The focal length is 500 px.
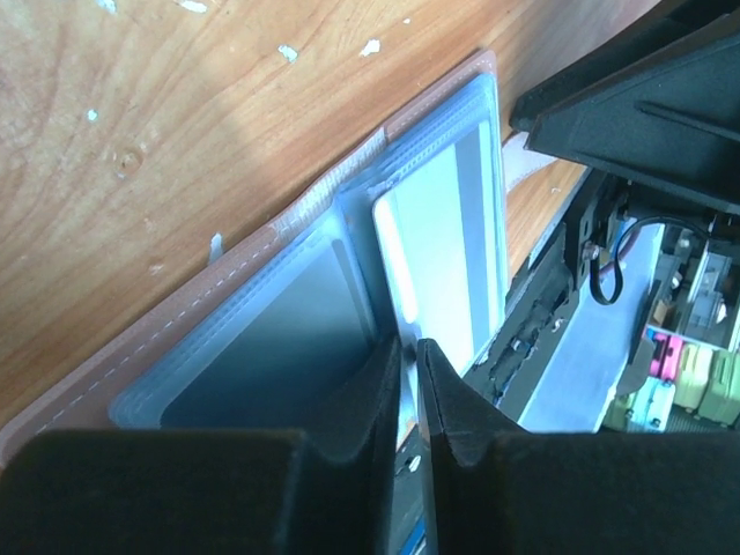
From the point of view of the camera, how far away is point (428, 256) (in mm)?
145

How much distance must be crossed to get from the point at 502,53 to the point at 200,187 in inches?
4.92

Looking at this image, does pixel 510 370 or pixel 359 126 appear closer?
pixel 359 126

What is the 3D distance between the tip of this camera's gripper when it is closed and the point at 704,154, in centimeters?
12.4

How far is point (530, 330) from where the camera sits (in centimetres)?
28.5

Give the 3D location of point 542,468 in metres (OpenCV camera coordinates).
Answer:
(0.011, 0.012, 0.031)

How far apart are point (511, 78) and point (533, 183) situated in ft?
0.203

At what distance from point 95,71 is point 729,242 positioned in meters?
0.334

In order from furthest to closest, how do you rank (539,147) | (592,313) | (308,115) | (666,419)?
(666,419) > (592,313) > (539,147) > (308,115)

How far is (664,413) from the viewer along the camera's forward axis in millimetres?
3514

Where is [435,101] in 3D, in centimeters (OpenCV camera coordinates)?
(1.9, -5.1, 14.5)

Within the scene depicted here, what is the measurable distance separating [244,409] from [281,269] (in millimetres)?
31

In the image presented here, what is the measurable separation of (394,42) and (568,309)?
25.8cm

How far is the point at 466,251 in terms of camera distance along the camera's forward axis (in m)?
0.163

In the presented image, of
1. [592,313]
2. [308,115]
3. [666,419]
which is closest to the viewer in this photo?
[308,115]

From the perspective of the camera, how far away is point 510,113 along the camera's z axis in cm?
18.9

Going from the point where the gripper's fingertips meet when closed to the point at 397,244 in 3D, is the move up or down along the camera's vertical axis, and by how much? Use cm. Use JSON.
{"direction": "up", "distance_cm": 2.9}

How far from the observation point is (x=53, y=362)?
0.083 m

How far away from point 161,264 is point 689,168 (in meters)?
0.172

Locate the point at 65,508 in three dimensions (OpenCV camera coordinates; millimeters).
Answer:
(-19, 14, 32)

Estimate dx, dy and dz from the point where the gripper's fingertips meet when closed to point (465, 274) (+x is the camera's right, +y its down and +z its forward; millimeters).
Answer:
(20, -21, 19)

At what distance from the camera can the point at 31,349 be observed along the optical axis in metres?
0.080

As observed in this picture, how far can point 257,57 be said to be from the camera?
0.097 metres

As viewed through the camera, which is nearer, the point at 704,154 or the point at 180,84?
the point at 180,84

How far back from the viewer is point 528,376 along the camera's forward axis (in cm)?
30.5

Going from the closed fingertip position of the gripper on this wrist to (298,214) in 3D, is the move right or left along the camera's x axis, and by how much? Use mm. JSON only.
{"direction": "left", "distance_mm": 28}
